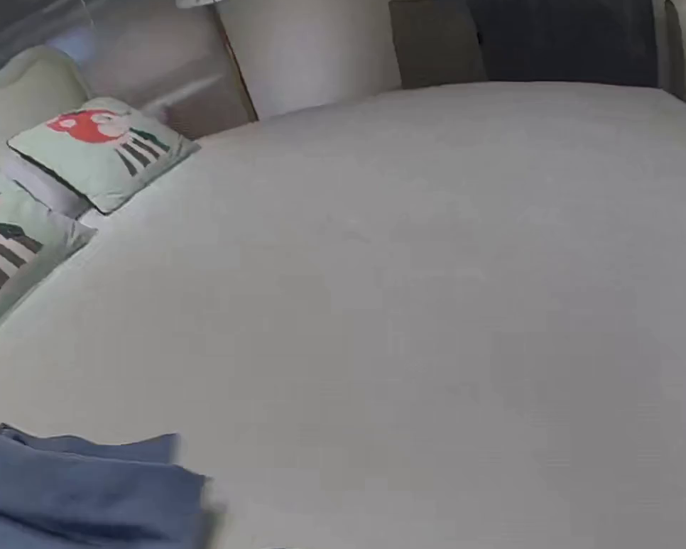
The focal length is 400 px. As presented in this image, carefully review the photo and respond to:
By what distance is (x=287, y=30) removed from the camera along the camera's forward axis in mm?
2398

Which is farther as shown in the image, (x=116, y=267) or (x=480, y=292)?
(x=116, y=267)

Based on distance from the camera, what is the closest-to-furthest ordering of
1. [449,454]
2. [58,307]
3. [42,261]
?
[449,454]
[58,307]
[42,261]

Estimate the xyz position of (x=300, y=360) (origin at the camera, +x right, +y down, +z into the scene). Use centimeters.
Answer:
(-3.1, 6.2, 28.5)

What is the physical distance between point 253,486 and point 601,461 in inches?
7.72

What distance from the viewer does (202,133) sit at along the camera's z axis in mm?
2145

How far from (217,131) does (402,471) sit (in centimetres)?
242.2

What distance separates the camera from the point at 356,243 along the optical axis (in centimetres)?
41.0

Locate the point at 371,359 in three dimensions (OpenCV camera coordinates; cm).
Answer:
(2.0, 5.7, 27.0)

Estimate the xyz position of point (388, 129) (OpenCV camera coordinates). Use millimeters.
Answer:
(92, -287, 775)

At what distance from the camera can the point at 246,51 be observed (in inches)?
98.75

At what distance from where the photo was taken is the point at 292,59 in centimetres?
249.9

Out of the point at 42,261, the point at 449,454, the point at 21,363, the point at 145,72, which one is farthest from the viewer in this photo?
the point at 145,72

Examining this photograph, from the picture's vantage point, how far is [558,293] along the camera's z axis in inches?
11.18

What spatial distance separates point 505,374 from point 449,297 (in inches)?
3.43

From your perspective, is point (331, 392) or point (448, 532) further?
point (331, 392)

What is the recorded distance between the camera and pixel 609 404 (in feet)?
0.64

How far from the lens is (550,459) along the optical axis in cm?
17.8

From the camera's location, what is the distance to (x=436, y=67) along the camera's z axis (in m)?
1.69

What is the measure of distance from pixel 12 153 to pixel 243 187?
781 mm

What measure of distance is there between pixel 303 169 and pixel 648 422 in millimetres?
604

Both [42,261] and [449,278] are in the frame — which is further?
[42,261]

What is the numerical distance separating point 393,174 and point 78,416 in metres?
0.48
